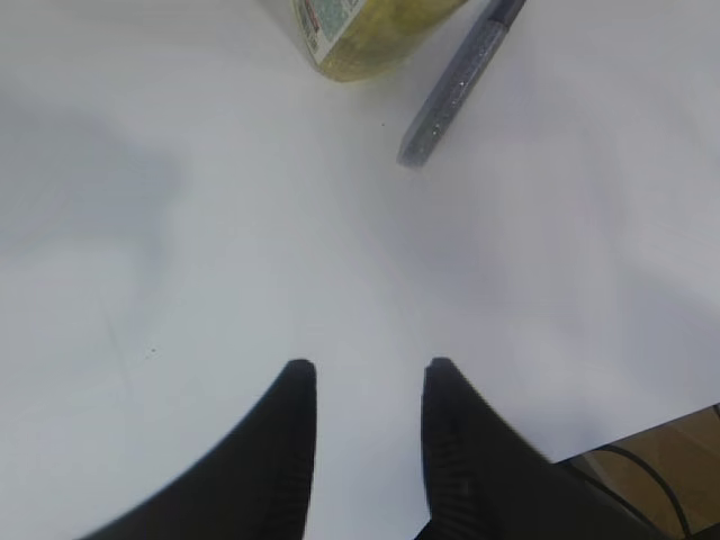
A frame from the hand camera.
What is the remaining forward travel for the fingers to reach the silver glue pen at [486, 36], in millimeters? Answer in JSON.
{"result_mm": 245}
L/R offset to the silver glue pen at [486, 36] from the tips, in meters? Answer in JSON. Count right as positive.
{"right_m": 0.069}
